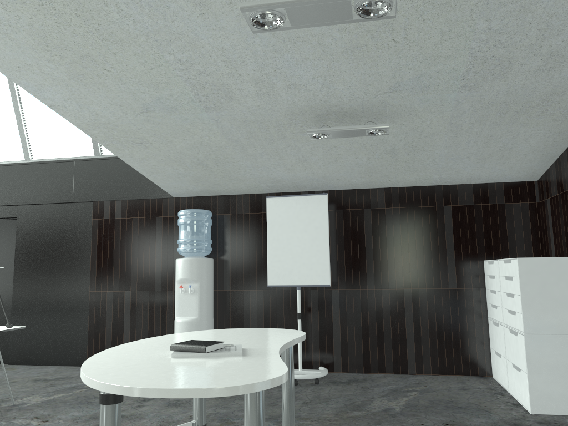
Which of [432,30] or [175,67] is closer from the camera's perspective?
[432,30]

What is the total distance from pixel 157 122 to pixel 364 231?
256 centimetres

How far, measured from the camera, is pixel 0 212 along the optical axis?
6334mm

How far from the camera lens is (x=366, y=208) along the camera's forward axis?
5.42m

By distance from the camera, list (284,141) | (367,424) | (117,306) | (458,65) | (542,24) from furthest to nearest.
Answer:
(117,306), (284,141), (367,424), (458,65), (542,24)

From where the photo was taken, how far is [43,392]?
4.62m

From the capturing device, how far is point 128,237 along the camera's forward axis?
593 cm

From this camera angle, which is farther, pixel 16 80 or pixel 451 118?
pixel 451 118

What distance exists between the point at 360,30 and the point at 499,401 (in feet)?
10.5

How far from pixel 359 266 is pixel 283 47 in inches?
118

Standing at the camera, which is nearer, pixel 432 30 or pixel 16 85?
pixel 432 30

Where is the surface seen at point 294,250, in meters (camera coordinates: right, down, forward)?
(0.11, 0.39, 5.12)

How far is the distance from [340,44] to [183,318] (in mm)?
3426

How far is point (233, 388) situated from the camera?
156 centimetres

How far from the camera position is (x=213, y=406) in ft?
13.4

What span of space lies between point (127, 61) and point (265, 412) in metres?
2.78

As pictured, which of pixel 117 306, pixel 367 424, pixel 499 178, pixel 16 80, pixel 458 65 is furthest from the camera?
pixel 117 306

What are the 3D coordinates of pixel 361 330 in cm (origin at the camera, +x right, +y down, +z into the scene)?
(84, 126, 529)

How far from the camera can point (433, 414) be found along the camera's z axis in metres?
3.76

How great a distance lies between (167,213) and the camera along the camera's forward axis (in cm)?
587

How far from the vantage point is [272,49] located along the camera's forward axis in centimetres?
296

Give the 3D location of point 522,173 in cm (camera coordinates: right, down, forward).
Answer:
(240, -39, 494)

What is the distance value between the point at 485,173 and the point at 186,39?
338 cm
